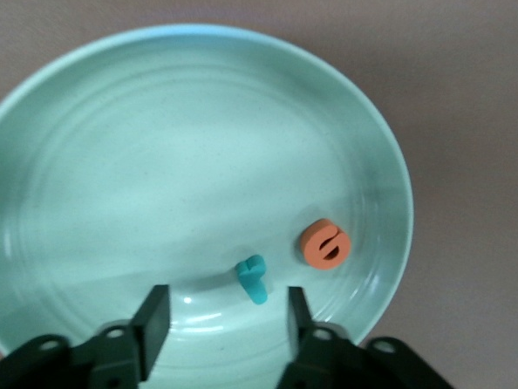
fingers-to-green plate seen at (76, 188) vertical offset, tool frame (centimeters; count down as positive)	-5.7
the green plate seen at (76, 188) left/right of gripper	left
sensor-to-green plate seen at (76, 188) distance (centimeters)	15.1
